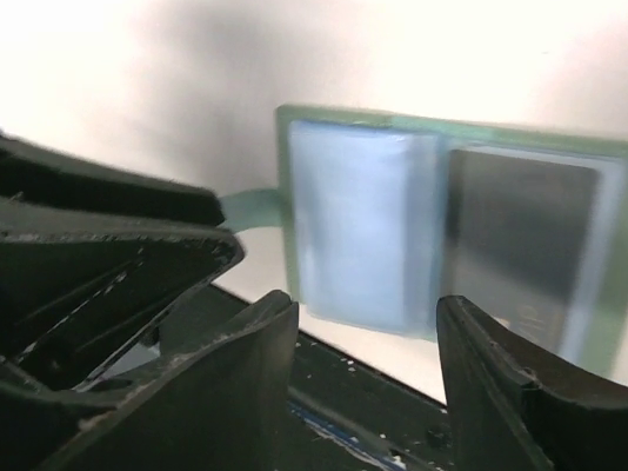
How far does the hand have to reach forward to get level with the dark grey credit card at column 519, row 212?
Answer:
approx. 4.1 cm
Left or right of the gripper: the dark grey credit card at column 519, row 212?
Answer:
right
